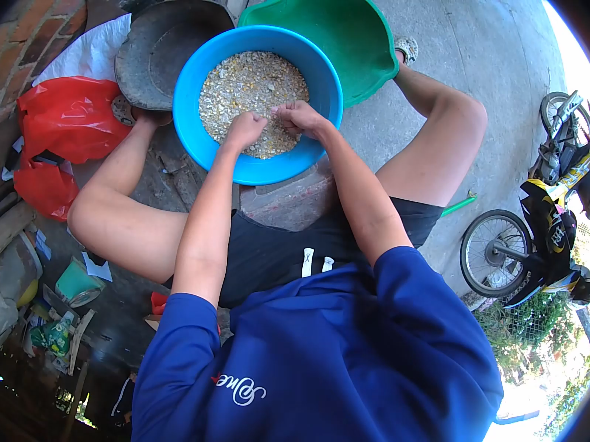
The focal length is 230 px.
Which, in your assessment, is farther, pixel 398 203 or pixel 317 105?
pixel 317 105

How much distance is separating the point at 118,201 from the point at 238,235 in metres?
0.241

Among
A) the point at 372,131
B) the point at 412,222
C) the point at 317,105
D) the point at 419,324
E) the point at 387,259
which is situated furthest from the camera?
the point at 372,131

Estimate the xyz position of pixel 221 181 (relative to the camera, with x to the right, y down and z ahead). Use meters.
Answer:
(-0.130, -0.070, 0.383)

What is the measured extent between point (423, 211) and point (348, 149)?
0.591ft

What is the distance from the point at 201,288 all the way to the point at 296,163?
1.265 ft

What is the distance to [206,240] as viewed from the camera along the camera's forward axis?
12.35 inches

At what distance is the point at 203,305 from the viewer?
26.0 centimetres

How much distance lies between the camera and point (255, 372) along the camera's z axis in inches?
8.36

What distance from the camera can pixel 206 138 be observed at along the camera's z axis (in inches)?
20.98

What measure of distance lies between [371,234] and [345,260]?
0.269ft

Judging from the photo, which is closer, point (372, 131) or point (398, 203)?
point (398, 203)

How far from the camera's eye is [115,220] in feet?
0.966

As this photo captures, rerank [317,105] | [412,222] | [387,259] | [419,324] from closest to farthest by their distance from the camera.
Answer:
[419,324] < [387,259] < [412,222] < [317,105]

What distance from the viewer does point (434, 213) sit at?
1.189 feet

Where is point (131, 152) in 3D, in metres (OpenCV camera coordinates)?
(-0.384, -0.167, 0.418)

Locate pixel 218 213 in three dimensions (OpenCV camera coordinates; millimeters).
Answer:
(-123, -13, 353)

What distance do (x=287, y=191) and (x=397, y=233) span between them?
26.4cm

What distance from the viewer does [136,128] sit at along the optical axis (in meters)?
0.478

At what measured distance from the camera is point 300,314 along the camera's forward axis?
0.886 ft

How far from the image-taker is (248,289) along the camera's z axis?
1.221 ft

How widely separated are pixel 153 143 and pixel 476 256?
6.003ft
